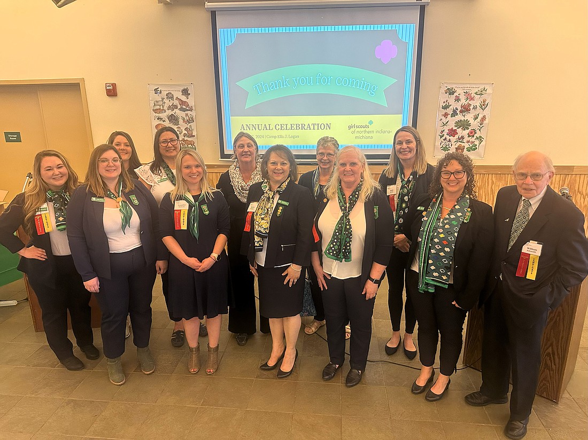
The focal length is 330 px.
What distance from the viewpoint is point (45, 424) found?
197 centimetres

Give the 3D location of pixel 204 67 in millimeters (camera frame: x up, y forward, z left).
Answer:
(1850, 4043, 1086)

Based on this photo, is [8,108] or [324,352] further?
[8,108]

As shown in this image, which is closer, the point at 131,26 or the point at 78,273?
the point at 78,273

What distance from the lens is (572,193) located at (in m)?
4.09

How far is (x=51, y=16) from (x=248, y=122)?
2632 millimetres

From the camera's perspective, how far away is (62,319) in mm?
2387

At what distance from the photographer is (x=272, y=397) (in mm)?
2158

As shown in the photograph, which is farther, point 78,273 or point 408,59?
point 408,59

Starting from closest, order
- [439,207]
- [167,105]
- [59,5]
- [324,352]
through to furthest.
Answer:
1. [439,207]
2. [324,352]
3. [59,5]
4. [167,105]

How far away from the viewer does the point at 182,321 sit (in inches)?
110

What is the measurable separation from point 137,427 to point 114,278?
0.89 m

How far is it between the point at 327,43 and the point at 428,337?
3.36 metres

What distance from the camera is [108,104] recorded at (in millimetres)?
4227

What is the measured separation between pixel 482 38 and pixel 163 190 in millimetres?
3818

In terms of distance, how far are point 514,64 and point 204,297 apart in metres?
4.19

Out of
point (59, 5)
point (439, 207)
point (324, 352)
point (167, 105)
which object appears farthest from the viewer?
point (167, 105)

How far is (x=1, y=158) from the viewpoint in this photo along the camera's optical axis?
4.60 metres

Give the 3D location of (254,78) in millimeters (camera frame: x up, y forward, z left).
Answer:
(1729, 4062, 485)

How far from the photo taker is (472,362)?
2.41m

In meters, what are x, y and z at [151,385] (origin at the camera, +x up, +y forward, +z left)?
(-1.13, 2.28, 0.98)

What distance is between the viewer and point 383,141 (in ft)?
13.6

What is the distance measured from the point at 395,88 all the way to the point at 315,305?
2748mm
